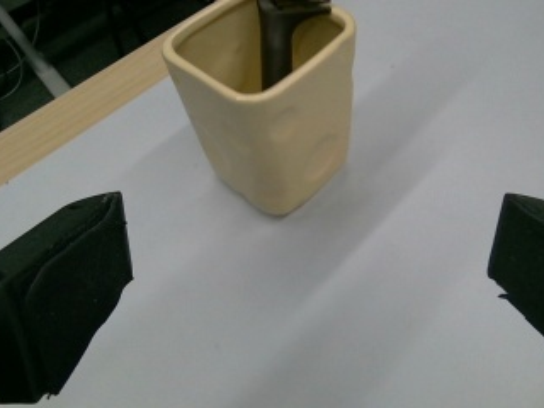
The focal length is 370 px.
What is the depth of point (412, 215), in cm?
24.5
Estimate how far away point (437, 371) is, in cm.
19.5
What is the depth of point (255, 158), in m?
0.196
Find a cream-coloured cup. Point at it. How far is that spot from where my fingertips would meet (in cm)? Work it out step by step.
Where the fingertips would meet: at (317, 210), depth ≈ 11.2 cm
Cream-coloured cup: at (272, 131), depth ≈ 17.8 cm
Ahead = object depth - fingertip depth = 17.8 - 11.2 = 6.6 cm
Right of the fingertips ≈ -1.5 cm
Down from the fingertips ≈ -3.7 cm
Straight-line distance = √(ahead² + right² + down²) = √(6.6² + (-1.5)² + (-3.7)²) = 7.7 cm
